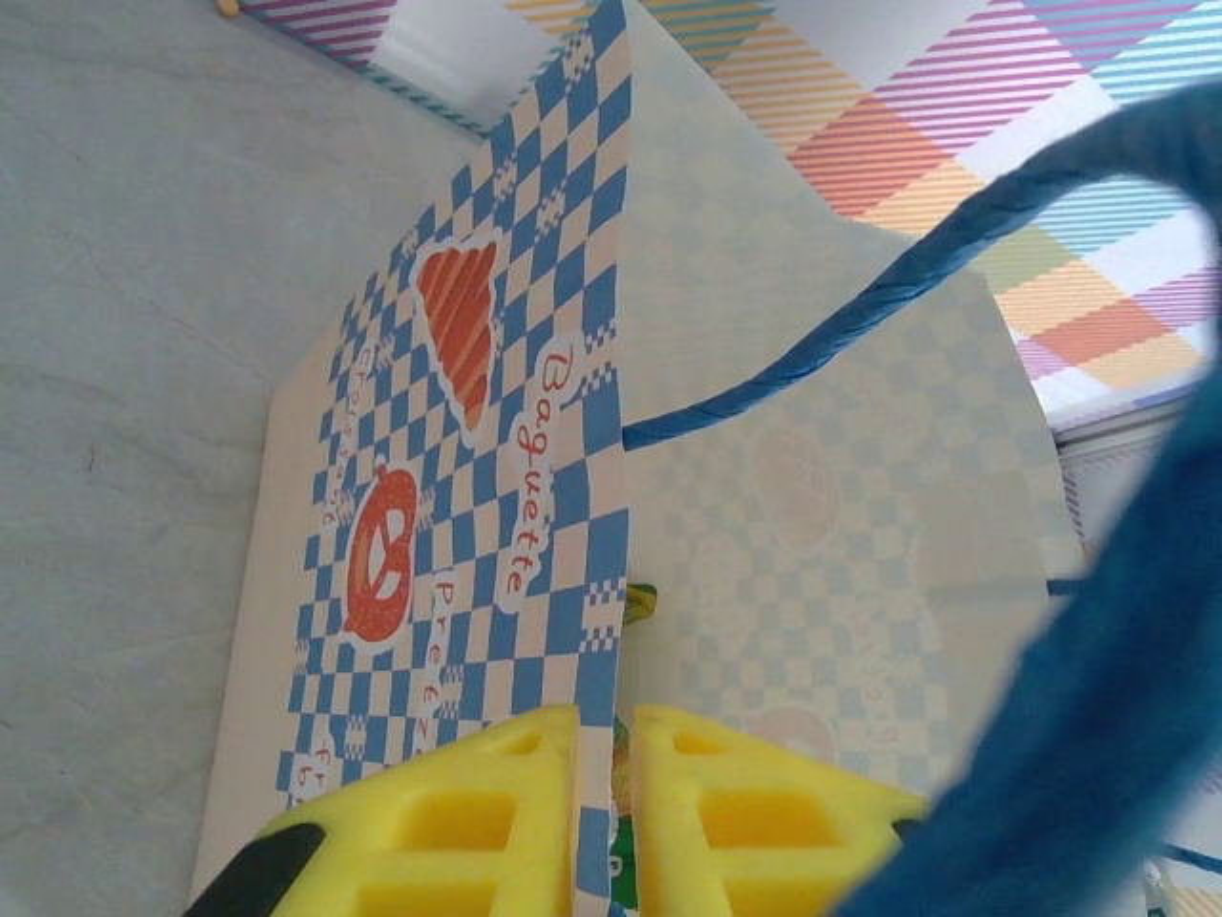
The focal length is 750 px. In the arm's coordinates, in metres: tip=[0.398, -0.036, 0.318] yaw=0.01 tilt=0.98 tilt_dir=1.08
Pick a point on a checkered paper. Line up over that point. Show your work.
Checkered paper: at (468, 663)
Where the gripper would land: (202, 745)
Offset right in the image ≈ 0.012 m
Offset up in the image ≈ 0.016 m
Image right, in the arm's axes = (cos(yaw), sin(yaw)) = (cos(0.01), sin(0.01)) = (1.000, 0.010)
Image up, in the arm's axes = (-sin(yaw), cos(yaw)) = (-0.010, 1.000)
Move = offset right × image right + offset up × image up = 0.012 × (1.000, 0.010) + 0.016 × (-0.010, 1.000) = (0.012, 0.016) m
Goal = tip + move = (0.398, -0.036) + (0.012, 0.016) = (0.410, -0.020) m
Length of the move = √(0.012² + 0.016²) = 0.02000 m
Lined up to begin with (within 0.02 m)? 0.02000 ≥ 0.02, so no
